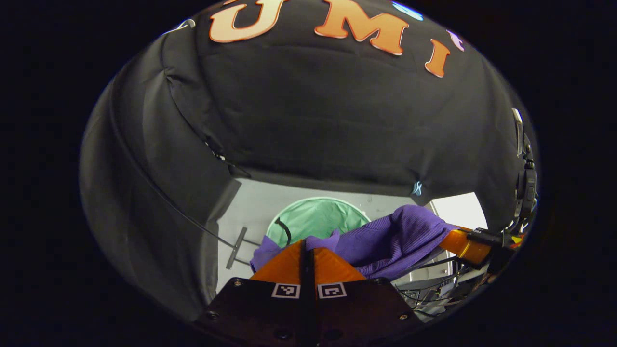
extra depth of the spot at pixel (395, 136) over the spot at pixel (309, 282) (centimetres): 61.7
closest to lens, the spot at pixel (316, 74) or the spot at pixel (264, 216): spot at pixel (316, 74)
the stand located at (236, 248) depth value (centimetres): 73.4
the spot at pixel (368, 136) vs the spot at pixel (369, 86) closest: spot at pixel (369, 86)
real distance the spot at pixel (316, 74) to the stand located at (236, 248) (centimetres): 105.6
